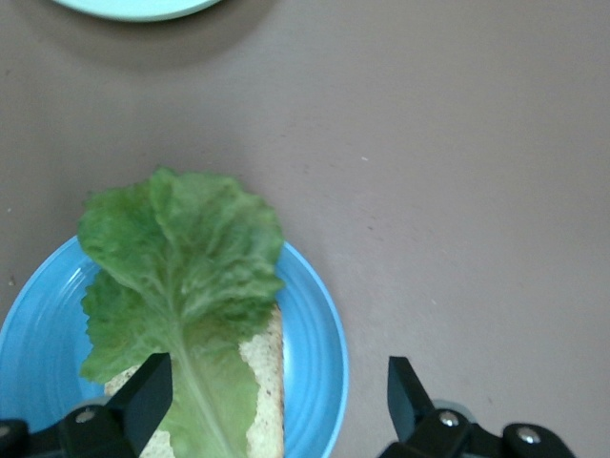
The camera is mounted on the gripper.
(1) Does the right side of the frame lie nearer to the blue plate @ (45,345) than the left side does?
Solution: No
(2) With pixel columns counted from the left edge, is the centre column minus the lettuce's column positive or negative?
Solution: Positive
